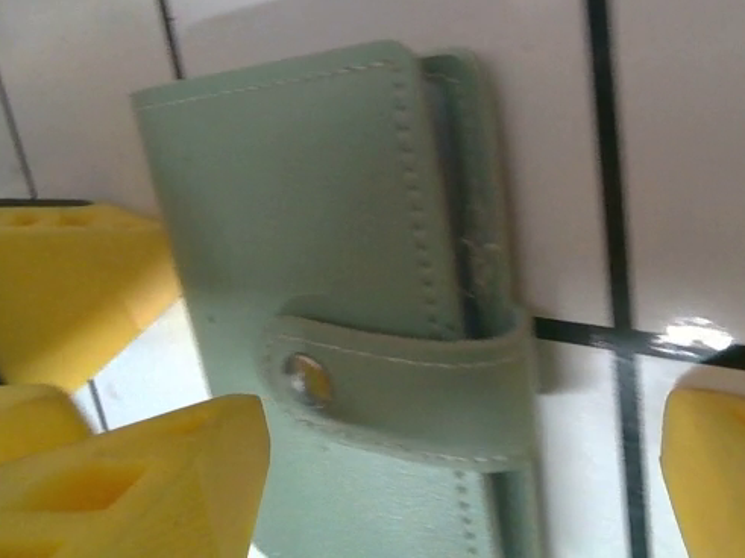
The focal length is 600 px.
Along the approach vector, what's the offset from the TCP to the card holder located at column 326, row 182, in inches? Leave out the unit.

0.6

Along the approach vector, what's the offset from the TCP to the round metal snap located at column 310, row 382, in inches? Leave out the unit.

0.3

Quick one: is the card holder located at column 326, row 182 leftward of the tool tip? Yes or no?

Yes

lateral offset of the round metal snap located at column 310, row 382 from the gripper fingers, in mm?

left by 25

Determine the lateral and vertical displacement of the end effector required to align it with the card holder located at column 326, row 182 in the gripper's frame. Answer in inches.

left by 0.8, then up by 1.3

